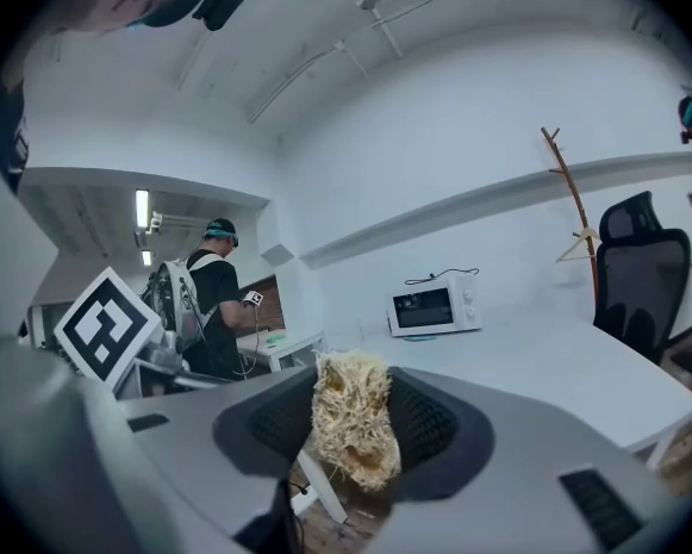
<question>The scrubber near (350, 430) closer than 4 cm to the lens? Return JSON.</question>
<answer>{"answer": false}</answer>
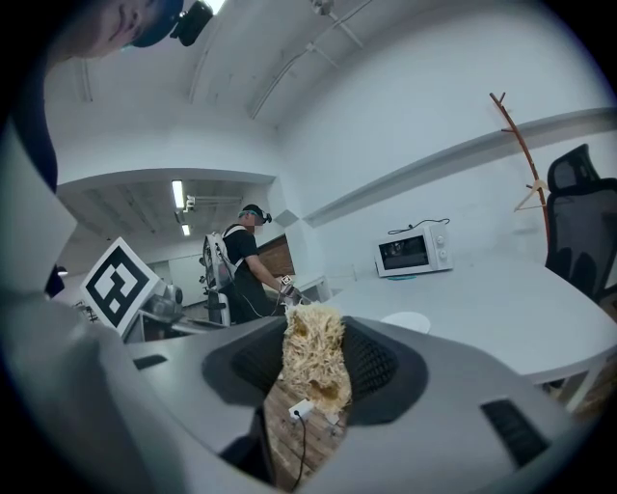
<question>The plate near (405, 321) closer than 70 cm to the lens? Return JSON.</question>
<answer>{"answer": true}</answer>
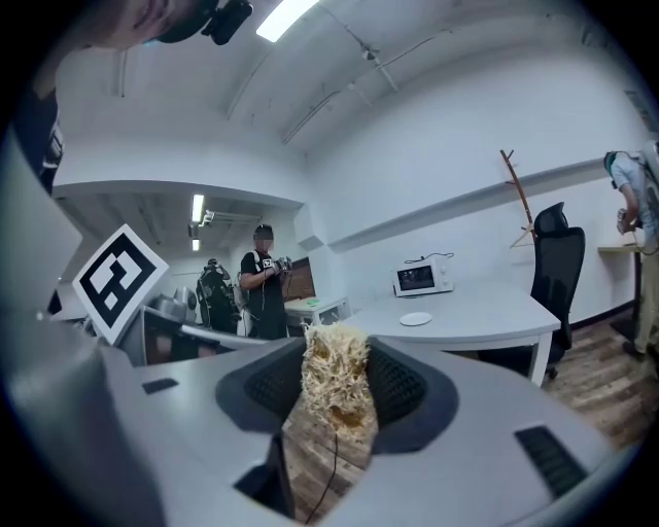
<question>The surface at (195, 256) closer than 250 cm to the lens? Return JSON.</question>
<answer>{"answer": false}</answer>
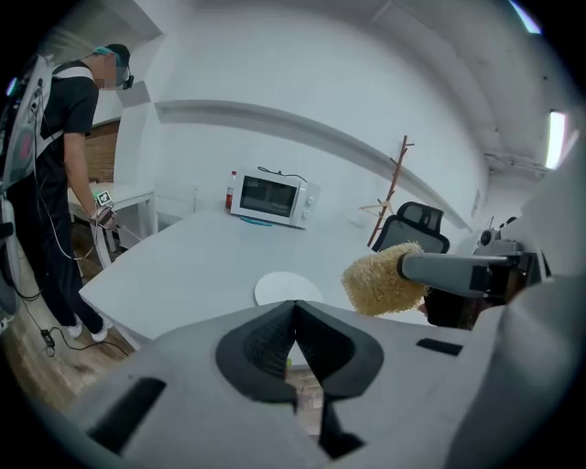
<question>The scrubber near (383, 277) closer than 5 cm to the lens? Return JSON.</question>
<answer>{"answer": false}</answer>
